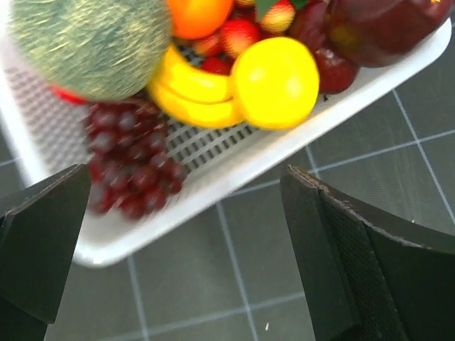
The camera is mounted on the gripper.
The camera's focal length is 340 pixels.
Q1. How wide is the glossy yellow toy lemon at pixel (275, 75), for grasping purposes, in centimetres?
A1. It's about 7.0 centimeters across.

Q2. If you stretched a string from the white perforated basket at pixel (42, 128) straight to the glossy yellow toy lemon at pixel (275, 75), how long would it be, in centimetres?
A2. roughly 20.7 centimeters

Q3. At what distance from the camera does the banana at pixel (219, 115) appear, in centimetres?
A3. Somewhere near 30.4 centimeters.

